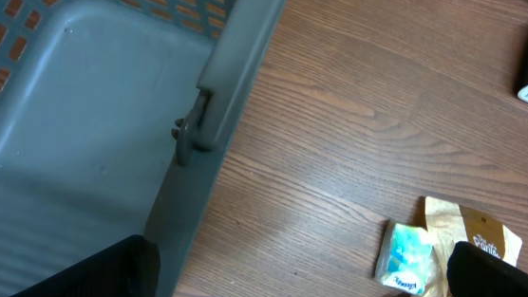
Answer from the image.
> Does the green packet measure wider than 4cm across? Yes or no?
yes
> What's the camera depth reading for the grey basket?
about 37.8cm
> Camera distance of the green packet?
about 34.8cm
